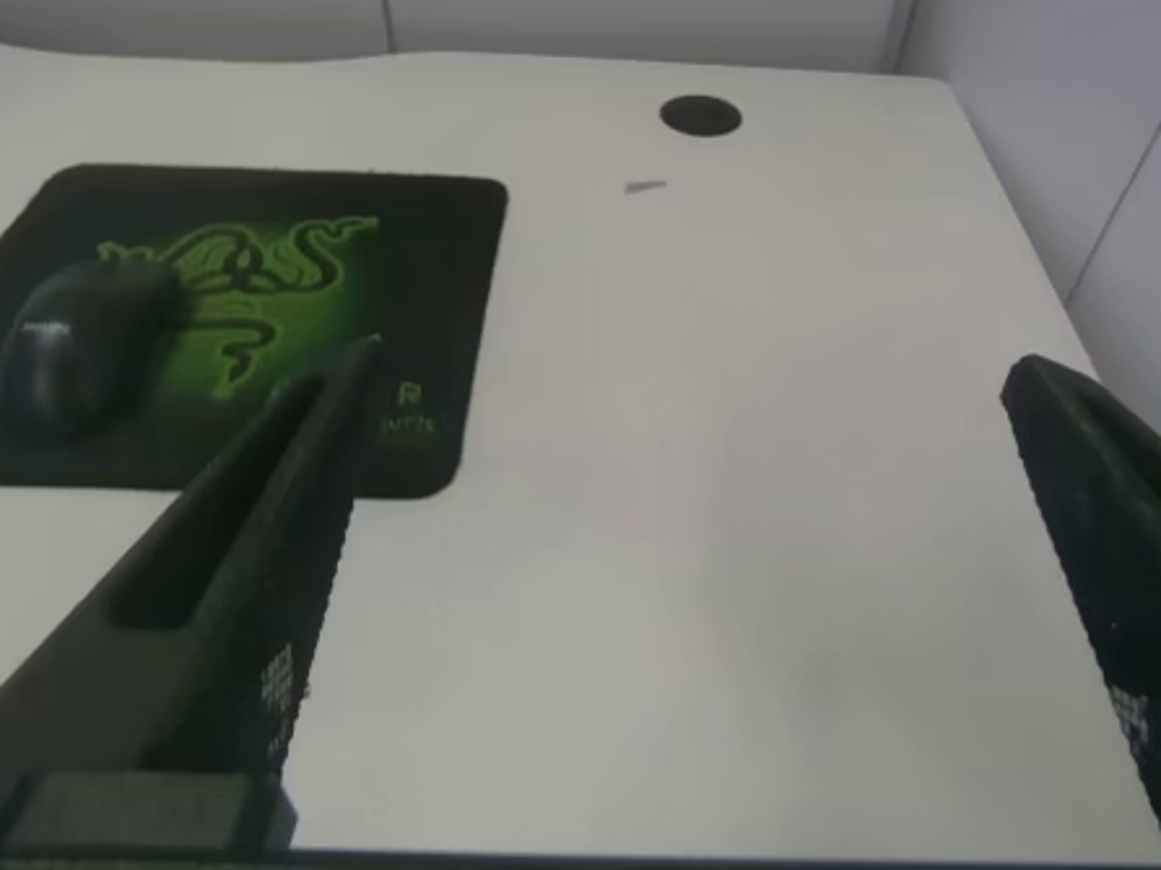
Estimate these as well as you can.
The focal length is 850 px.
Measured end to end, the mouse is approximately 9.5 cm.
